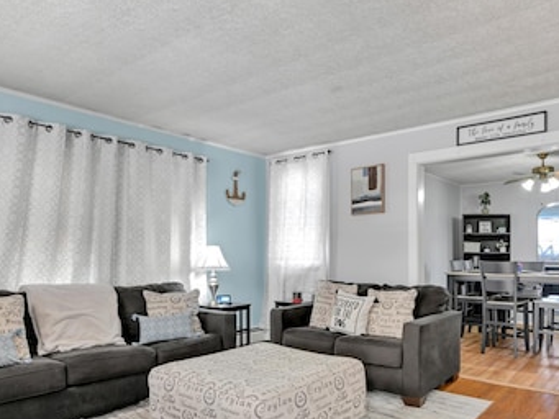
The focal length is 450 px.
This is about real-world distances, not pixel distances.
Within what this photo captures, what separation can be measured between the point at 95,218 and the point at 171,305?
110cm

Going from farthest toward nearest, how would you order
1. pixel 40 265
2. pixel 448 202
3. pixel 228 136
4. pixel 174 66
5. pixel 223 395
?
pixel 448 202
pixel 228 136
pixel 40 265
pixel 174 66
pixel 223 395

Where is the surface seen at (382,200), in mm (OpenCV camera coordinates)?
(1122, -87, 4772)

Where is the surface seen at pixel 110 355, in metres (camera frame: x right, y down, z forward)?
(-1.13, 1.01, 3.17)

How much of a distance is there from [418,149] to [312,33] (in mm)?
2201

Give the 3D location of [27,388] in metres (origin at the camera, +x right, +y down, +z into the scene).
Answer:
(-1.47, 1.07, 2.78)

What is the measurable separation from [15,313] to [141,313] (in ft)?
3.09

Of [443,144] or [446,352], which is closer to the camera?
[446,352]

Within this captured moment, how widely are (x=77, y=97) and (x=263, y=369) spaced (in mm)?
2808

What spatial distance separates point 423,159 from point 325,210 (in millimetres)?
1273

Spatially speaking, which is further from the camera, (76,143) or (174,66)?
(76,143)

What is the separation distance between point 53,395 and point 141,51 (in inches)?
88.1

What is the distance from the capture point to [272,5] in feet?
8.18

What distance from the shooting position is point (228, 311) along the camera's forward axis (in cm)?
424

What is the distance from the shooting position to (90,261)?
14.0ft

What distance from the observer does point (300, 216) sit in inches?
214

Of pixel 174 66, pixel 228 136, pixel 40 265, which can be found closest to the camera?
pixel 174 66

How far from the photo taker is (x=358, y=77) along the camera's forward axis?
11.1 ft

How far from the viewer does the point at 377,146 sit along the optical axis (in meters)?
4.92

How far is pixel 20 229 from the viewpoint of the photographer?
3927mm

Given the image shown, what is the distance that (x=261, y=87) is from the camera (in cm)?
366

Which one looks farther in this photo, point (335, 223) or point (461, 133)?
point (335, 223)

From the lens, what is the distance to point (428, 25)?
259 cm
